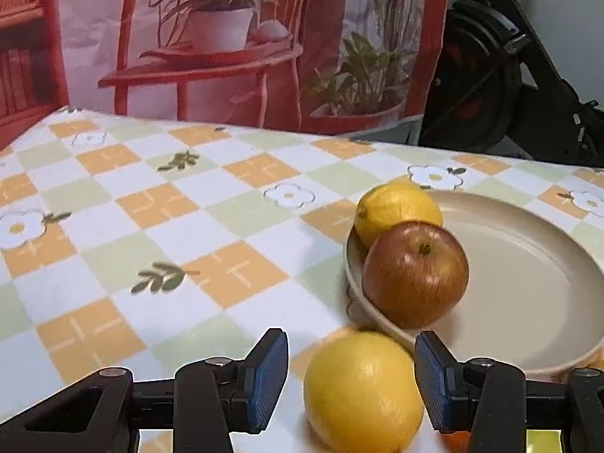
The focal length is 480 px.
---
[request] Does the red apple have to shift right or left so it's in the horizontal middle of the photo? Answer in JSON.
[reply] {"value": "left"}
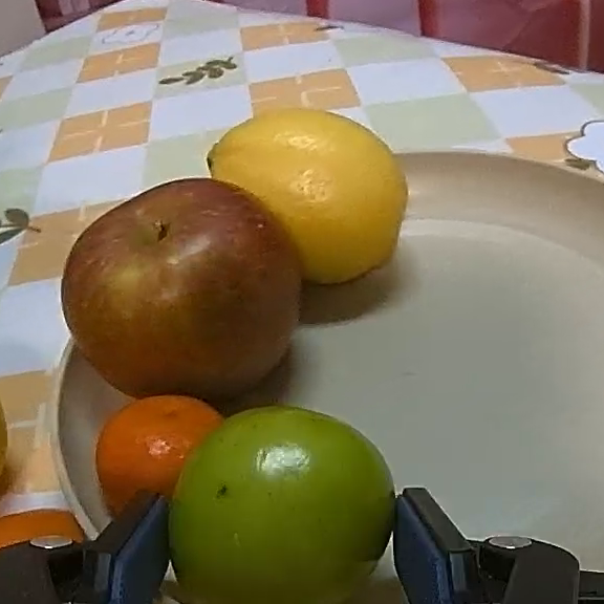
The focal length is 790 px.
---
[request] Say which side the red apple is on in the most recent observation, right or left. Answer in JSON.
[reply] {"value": "left"}
